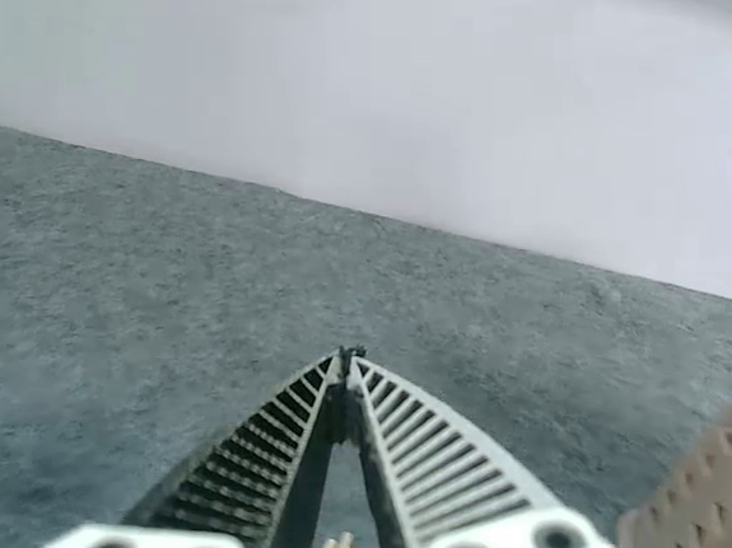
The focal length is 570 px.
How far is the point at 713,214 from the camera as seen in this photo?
1.466 feet

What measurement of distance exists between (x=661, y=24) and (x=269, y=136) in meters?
0.293

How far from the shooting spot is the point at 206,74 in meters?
0.450

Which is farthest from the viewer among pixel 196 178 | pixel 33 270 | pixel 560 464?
pixel 196 178

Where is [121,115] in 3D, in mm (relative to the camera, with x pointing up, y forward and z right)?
(132, 481, -202)

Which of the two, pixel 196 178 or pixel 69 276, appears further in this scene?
pixel 196 178

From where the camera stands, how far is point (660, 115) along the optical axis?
0.413 metres

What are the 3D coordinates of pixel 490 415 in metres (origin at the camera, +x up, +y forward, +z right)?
(-0.084, 0.339, 0.074)

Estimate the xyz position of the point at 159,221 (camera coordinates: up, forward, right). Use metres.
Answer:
(0.039, 0.429, -0.153)

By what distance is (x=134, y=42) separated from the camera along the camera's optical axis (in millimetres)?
444

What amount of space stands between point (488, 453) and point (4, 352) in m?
0.300

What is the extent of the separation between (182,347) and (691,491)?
0.267 m

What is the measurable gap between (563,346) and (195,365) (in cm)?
24.9

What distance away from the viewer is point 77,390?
11.67 inches

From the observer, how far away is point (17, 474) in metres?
0.255

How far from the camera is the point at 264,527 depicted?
8.5 cm

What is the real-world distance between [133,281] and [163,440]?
0.417 feet

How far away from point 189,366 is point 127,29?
0.275 meters

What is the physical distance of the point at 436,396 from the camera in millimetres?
343

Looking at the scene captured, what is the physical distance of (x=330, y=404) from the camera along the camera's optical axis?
12.3cm

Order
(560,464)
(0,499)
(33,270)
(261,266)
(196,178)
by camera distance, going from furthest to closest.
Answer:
(196,178), (261,266), (33,270), (560,464), (0,499)

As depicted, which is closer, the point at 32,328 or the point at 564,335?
the point at 32,328

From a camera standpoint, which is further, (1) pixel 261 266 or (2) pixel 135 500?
(1) pixel 261 266
